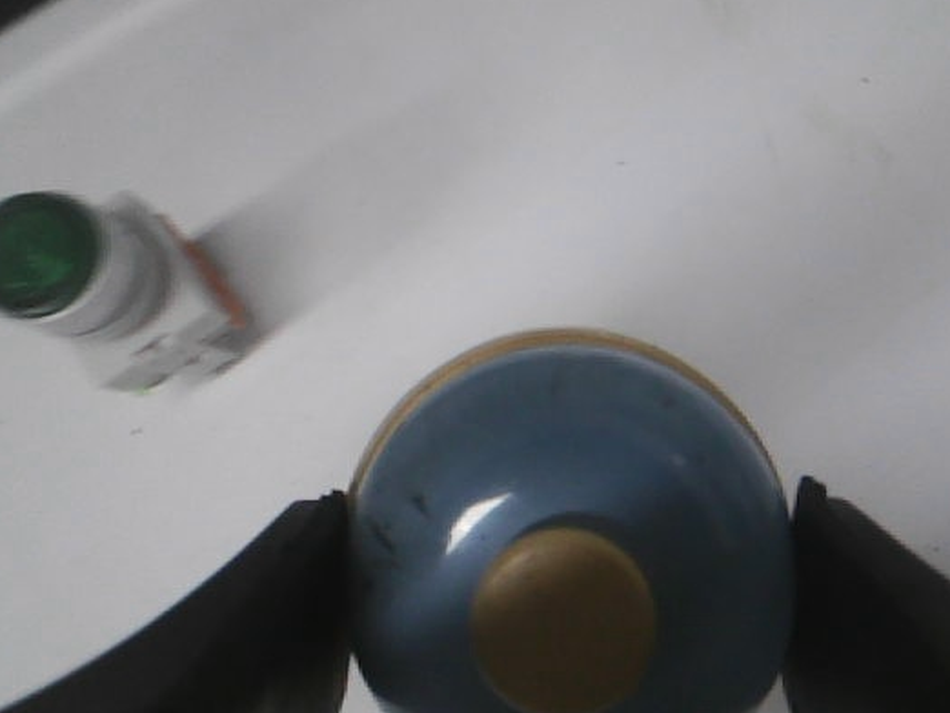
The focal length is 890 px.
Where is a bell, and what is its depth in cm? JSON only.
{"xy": [570, 568], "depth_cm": 8.8}
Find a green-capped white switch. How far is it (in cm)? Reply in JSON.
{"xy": [93, 286], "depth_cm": 17.7}
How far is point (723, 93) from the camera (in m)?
0.261
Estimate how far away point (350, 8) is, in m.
0.265
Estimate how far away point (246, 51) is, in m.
0.262
